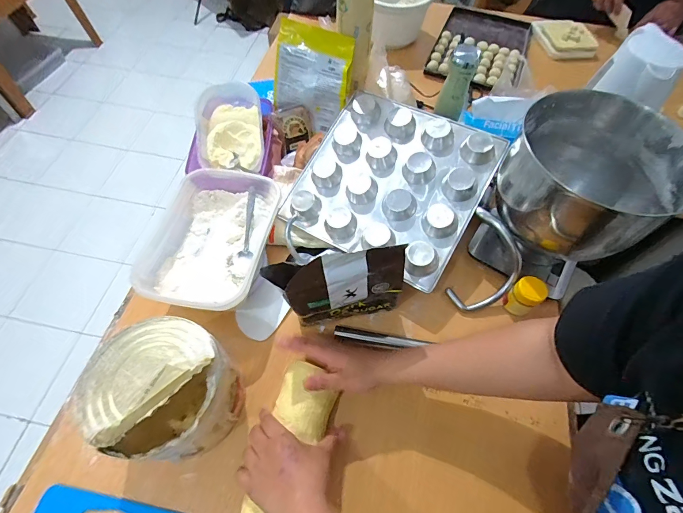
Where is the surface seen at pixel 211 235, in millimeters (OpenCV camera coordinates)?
(-225, -36, 605)

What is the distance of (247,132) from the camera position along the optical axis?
69.3 cm

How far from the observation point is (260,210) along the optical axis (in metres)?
0.596

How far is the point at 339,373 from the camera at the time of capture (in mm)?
449

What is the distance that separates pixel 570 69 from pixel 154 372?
1.231 metres

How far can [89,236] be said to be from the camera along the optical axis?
143.9 centimetres

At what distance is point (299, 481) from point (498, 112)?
0.673m

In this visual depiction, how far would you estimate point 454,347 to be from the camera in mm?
432

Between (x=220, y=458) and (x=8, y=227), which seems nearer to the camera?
(x=220, y=458)

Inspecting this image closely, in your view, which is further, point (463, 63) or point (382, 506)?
point (463, 63)

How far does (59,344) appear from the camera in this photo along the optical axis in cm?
123.6

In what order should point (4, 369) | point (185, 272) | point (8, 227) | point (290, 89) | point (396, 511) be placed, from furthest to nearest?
point (8, 227)
point (4, 369)
point (290, 89)
point (185, 272)
point (396, 511)

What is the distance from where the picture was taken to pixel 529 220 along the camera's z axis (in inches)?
21.68

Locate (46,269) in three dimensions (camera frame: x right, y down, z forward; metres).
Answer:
(-1.145, 0.052, 1.360)

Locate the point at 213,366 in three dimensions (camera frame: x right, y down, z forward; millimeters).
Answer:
(-146, 125, 399)

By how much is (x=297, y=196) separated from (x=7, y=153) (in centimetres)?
183.2

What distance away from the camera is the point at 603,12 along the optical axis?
992 mm

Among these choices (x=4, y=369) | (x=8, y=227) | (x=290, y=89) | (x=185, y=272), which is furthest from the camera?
(x=8, y=227)

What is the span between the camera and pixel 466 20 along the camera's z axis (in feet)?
3.300

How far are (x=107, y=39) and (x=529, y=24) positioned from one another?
227.4 cm

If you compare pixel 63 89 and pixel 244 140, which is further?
pixel 63 89

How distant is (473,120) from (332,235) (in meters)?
0.371

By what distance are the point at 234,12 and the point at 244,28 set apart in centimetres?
12.3
